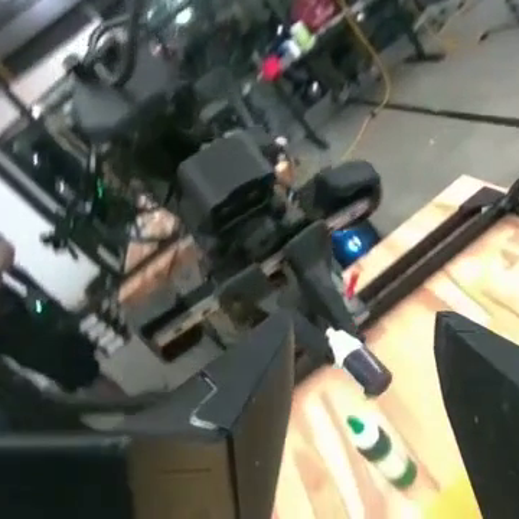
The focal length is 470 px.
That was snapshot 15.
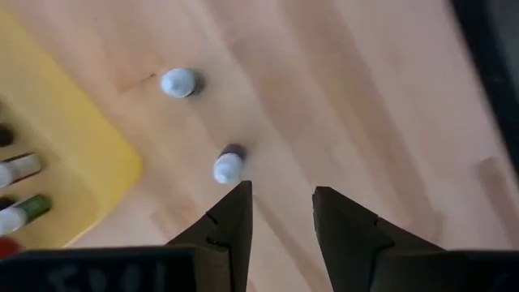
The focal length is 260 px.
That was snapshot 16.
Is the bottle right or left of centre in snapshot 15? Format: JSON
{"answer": "right"}
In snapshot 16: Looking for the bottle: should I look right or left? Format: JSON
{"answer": "left"}
